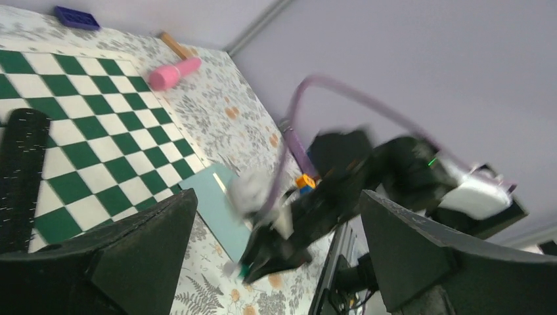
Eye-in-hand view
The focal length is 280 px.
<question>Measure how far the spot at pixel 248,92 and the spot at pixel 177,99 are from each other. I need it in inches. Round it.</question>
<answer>15 inches.</answer>
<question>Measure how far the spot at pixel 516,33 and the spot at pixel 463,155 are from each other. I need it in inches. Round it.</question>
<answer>14 inches.</answer>
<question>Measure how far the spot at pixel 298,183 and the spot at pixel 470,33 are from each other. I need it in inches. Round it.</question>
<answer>25 inches.</answer>
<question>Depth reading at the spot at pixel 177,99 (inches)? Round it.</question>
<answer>24 inches.</answer>
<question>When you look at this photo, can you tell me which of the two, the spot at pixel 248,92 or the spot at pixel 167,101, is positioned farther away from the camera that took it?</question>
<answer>The spot at pixel 248,92.</answer>
